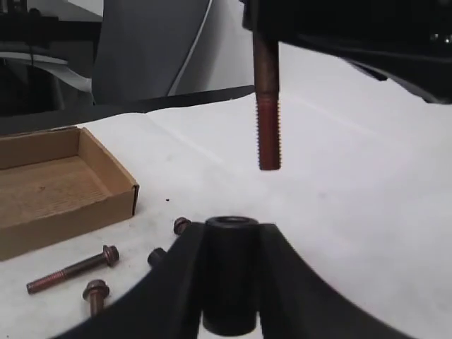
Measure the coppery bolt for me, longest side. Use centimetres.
Approx. 4.8 cm.

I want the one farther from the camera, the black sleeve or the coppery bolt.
The coppery bolt.

